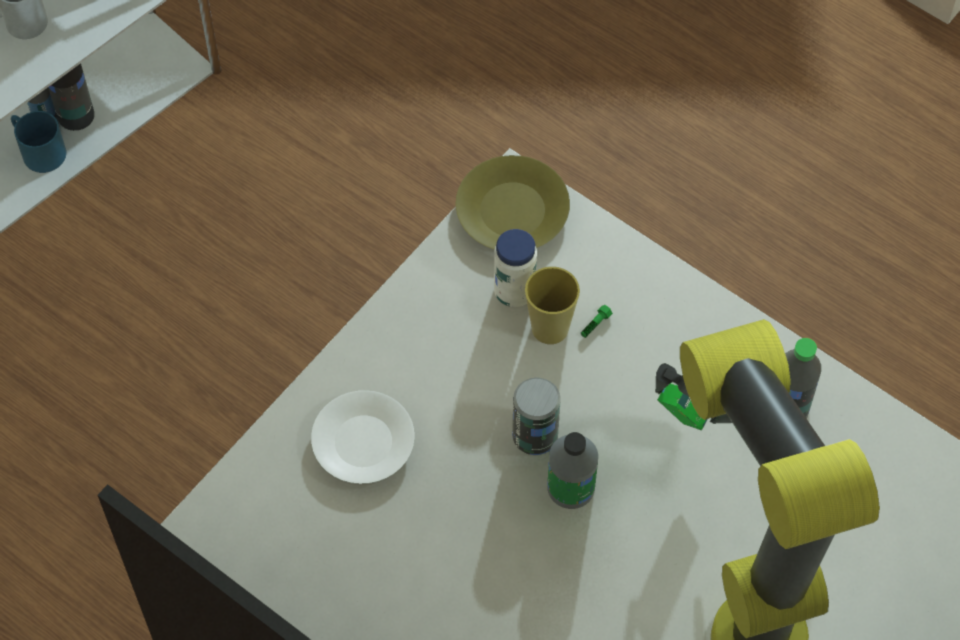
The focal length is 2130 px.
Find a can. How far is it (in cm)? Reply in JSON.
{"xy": [535, 416], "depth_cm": 294.4}
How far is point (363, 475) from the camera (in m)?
3.019
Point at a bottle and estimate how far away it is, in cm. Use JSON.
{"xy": [572, 471], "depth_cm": 291.4}
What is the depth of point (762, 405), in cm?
251.7
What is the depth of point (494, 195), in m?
3.258
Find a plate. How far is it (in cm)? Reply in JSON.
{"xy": [512, 200], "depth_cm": 325.3}
